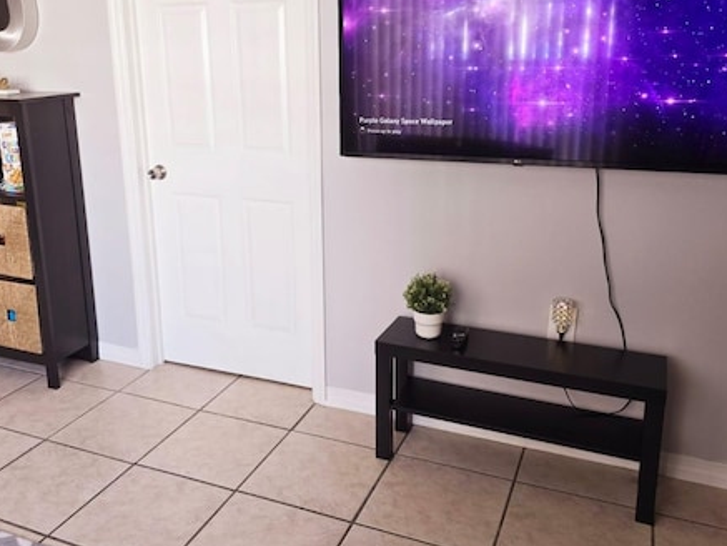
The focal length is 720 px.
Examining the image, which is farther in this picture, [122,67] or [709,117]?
[122,67]

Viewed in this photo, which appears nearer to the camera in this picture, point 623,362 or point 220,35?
point 623,362

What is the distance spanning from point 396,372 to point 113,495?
3.59ft

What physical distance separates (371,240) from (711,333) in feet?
3.86

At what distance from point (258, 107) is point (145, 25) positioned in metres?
0.63

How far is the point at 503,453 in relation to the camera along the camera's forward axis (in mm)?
2715

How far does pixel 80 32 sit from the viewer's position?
2964 millimetres

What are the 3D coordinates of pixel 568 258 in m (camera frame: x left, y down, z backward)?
(-0.69, -0.05, -2.49)

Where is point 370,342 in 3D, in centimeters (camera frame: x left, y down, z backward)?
(-2, 27, -290)

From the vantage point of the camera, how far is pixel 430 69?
237cm

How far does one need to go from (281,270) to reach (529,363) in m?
1.14

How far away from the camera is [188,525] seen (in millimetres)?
2283

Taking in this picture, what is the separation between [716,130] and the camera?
6.96ft

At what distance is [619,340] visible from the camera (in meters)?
2.50

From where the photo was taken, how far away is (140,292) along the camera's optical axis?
10.7 feet

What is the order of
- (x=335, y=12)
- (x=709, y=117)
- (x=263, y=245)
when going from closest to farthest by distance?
(x=709, y=117) < (x=335, y=12) < (x=263, y=245)

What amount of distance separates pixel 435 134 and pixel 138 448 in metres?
1.59

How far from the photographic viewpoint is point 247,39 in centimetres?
279

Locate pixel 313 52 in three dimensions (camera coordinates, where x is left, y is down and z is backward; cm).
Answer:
(18, -81, -261)

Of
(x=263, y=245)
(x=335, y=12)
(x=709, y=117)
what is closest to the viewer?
(x=709, y=117)

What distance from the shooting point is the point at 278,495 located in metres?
2.44

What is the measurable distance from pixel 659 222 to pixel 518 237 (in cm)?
44

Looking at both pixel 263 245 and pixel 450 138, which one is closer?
pixel 450 138
